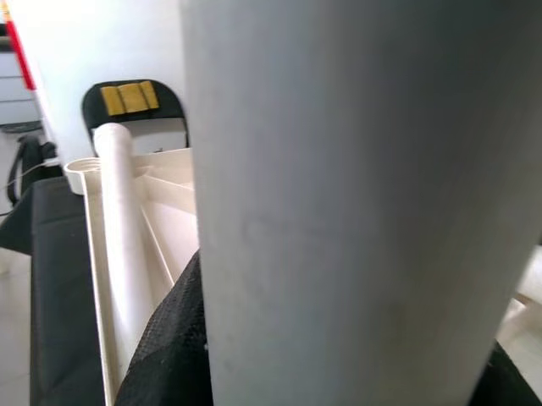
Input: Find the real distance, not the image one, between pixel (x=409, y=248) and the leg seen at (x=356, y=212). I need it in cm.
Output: ~1.0 cm
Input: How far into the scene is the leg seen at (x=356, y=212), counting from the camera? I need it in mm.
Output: ~50 mm
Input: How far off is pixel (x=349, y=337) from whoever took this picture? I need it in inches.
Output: ~2.2 in
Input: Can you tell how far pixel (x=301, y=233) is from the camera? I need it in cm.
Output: ~5.2 cm
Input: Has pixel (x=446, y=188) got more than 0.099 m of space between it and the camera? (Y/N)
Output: N
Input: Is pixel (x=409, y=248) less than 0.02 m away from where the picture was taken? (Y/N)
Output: N
